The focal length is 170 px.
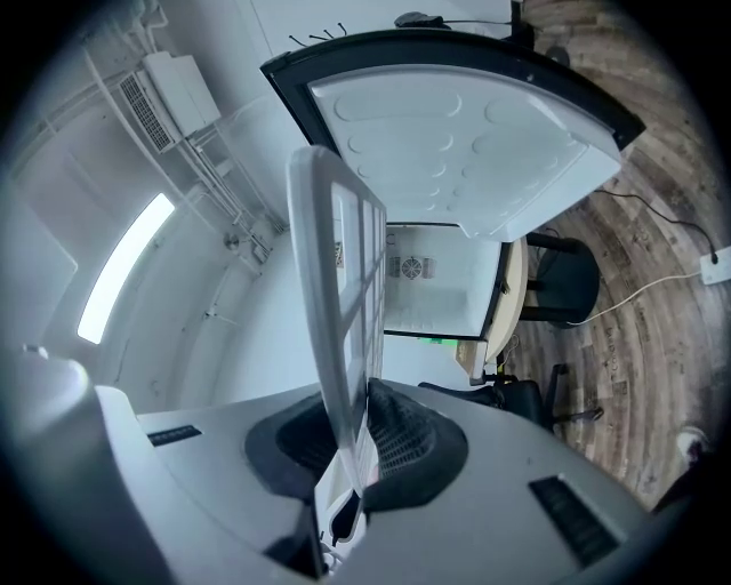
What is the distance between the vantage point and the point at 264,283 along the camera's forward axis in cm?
201.8

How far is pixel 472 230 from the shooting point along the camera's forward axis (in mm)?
359

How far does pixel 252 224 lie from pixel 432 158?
2.46 m

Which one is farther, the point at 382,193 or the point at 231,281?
the point at 231,281

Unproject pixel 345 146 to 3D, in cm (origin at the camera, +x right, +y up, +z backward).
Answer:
(-2.7, 21.5, -20.7)

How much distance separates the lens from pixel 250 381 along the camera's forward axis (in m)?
1.46

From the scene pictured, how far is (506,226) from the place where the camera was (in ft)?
1.07

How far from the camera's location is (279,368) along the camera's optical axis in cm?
148.5

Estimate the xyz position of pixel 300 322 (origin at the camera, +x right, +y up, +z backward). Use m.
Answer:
(-0.642, -0.296, -1.678)

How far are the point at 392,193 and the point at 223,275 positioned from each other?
213.1cm

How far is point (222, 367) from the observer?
62.00 inches

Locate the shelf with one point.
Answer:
[331,264]

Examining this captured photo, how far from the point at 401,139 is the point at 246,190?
2.58 meters

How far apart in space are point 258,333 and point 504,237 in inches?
82.86

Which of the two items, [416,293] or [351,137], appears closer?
[351,137]

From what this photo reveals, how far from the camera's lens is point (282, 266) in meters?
2.10

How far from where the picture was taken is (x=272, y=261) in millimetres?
2190

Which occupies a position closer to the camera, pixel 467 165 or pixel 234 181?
pixel 467 165
